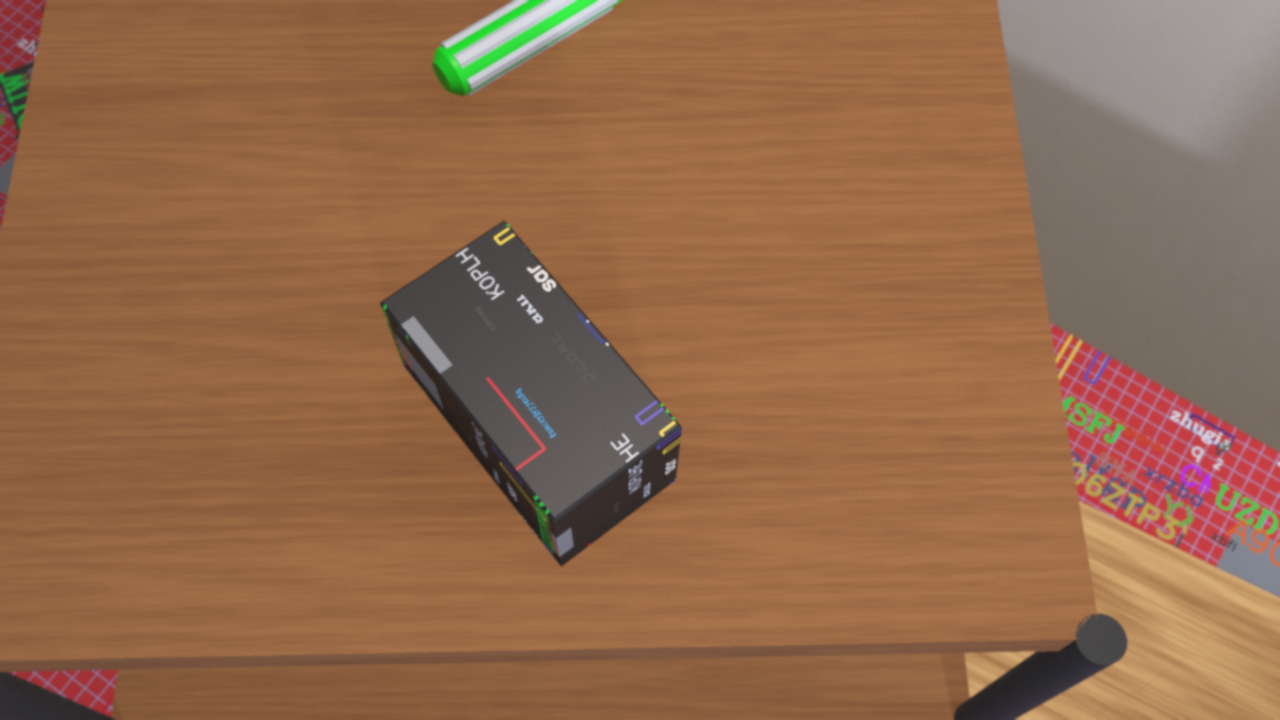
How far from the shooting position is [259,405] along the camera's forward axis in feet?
1.236

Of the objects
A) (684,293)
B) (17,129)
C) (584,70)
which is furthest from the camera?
(17,129)

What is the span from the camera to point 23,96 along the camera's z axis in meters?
0.750

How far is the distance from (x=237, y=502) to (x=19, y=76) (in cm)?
50.4

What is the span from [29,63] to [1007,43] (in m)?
0.690

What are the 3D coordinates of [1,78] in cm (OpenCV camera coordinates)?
(-36.7, -16.2, 75.5)

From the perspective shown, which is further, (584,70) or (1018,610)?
(584,70)

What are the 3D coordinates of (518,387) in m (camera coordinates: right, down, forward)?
(-0.031, 0.007, 0.333)

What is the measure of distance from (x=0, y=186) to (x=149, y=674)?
38.9 cm

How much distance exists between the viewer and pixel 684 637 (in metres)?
0.351

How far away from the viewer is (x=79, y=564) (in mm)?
357

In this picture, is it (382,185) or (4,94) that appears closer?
(382,185)

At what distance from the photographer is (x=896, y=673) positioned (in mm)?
489

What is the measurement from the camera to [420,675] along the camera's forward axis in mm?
487

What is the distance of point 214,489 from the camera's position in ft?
1.202

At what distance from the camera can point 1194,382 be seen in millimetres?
1224

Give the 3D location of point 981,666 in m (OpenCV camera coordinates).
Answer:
(0.168, 0.151, 0.647)

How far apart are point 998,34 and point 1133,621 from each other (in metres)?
0.351

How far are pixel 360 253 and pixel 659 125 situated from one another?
10.2cm

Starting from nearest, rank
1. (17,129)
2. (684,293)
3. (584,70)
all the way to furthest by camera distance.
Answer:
(684,293) < (584,70) < (17,129)

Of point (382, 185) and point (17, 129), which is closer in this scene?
point (382, 185)

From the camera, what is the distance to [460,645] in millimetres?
350

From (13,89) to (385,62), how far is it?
43.2 centimetres
